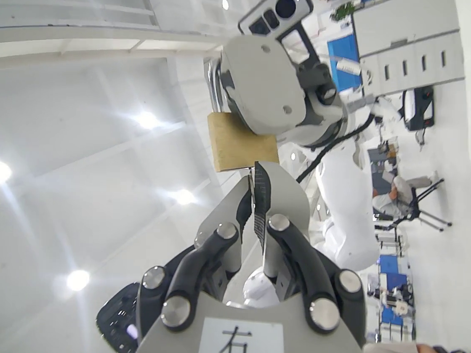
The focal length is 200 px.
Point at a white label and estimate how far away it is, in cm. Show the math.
Location: (230, 344)
Opposite edges: (200, 342), (284, 350)
Size in the image = √((284 - 200)² + (350 - 342)²) = 84 px
Physical size ≈ 2.3 cm
Depth = focal length · physical size / size in the image = 200 · 2.3 / 84 = 5.5 cm
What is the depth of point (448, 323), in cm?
234.3
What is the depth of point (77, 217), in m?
2.48
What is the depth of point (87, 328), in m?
2.38
